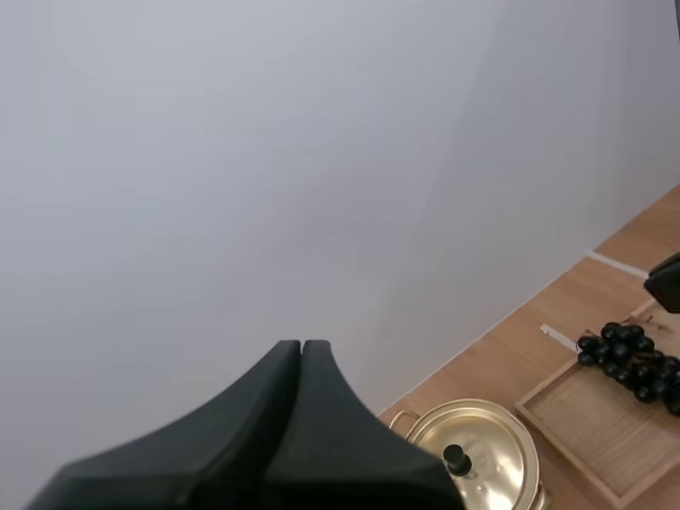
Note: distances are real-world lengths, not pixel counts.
need distance point <176, 120> to point <227, 102>
Roughly is fine. Use a full sentence. Answer: The actual distance between point <176, 120> and point <227, 102> is close to 6cm.
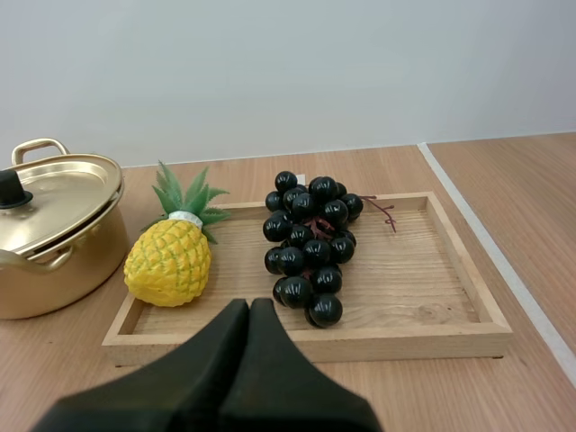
need distance point <259, 238> to point <409, 322>
Roughly is fine. Use a full sentence. Answer: The actual distance between point <259, 238> and point <409, 322> is close to 15cm.
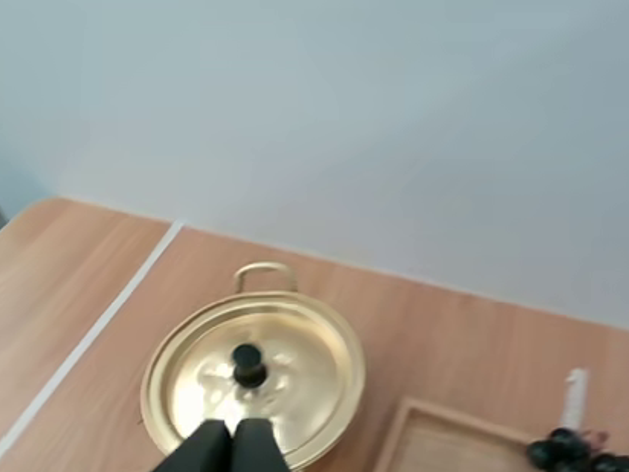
need distance point <484, 373> to point <593, 136>
Roughly is fine. Use a full sentence. Answer: The actual distance between point <484, 373> and point <593, 136> is close to 21cm.
